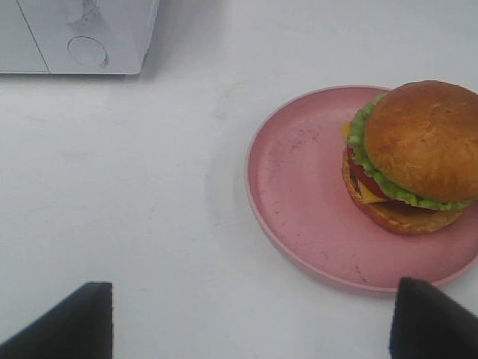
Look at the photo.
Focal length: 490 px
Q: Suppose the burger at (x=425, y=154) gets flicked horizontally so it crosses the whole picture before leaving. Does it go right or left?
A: Left
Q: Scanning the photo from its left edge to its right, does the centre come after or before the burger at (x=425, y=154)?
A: Before
